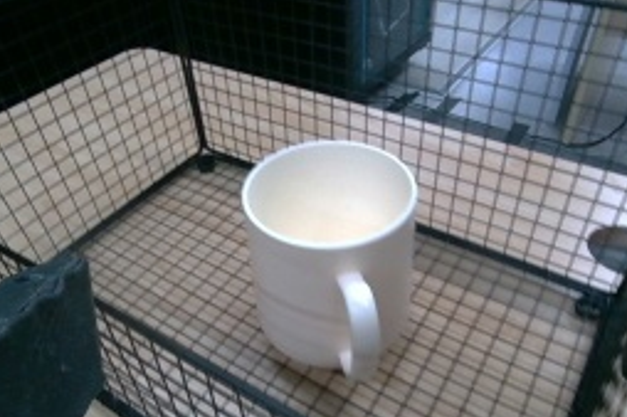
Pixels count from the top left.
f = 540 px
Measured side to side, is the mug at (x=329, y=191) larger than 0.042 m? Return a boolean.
True
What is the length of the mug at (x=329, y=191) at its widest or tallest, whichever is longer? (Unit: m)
0.115 m
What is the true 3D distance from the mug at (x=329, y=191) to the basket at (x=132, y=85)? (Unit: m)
0.368 m
